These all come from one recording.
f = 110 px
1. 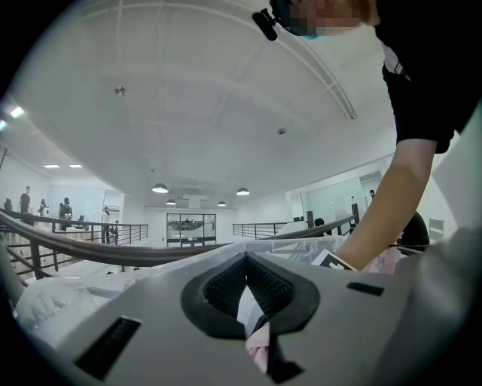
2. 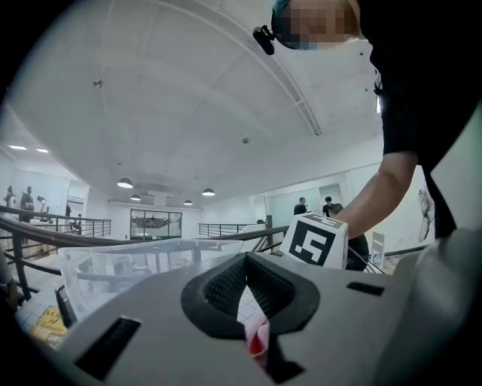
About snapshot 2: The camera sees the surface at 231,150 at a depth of 3.9 m.
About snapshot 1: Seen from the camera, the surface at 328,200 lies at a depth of 4.2 m.
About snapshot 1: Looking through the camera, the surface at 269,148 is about 3.9 m away.
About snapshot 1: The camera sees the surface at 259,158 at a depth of 4.4 m.
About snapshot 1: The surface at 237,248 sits 0.5 m from the camera.
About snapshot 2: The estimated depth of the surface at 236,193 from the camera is 5.0 m.
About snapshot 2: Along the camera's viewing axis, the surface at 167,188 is 6.0 m out.
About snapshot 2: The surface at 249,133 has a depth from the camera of 3.2 m.
